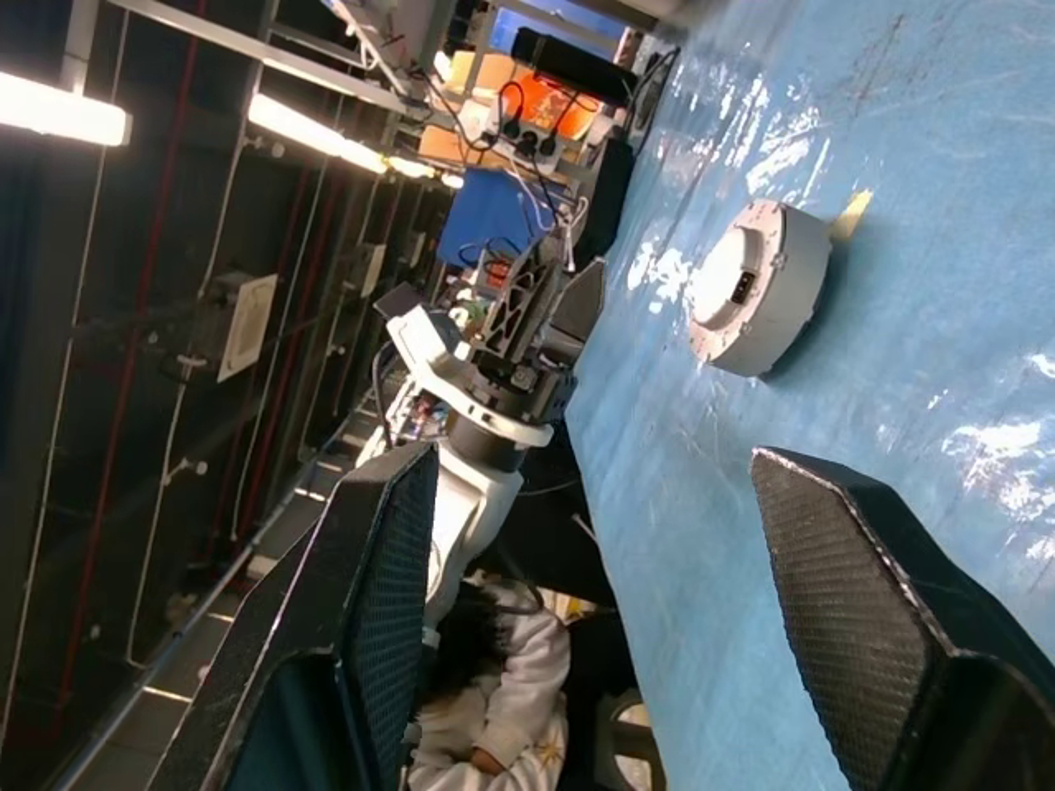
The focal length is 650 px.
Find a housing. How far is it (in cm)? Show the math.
Position in the image: (760, 287)
Opposite edges: (723, 368), (788, 204)
Apparent size = √((788 − 723)² + (368 − 204)²) = 176 px
Actual size ≈ 8.6 cm
Depth = focal length × actual size ÷ apparent size = 650 × 8.6 ÷ 176 = 31.8 cm
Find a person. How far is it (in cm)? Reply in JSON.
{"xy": [493, 725], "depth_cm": 103.7}
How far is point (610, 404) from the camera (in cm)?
63.1
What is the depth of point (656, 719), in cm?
34.2
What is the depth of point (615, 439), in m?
0.58
